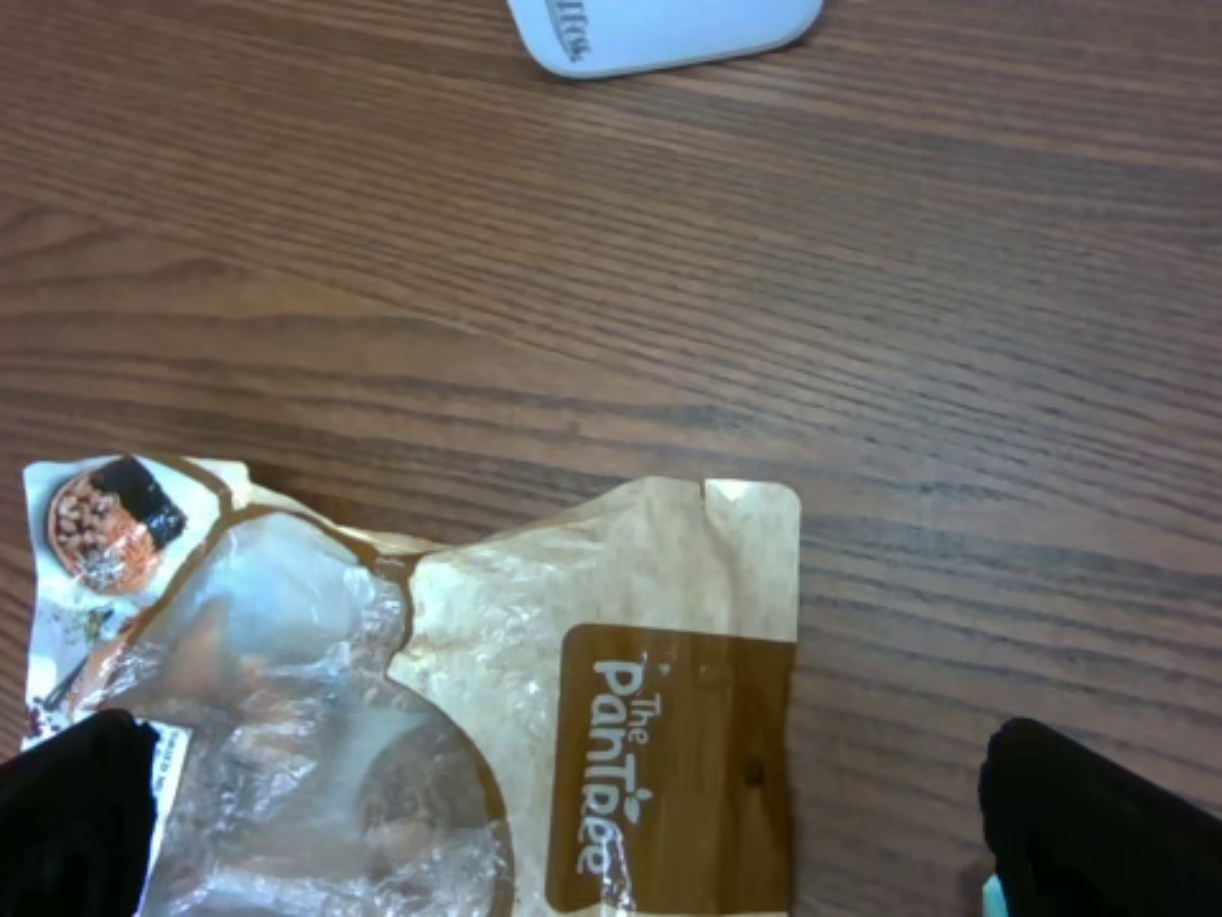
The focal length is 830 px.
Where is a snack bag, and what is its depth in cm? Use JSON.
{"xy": [474, 717], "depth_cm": 20.8}
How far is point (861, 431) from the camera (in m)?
0.232
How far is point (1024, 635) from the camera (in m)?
0.216
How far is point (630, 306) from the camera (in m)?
0.252
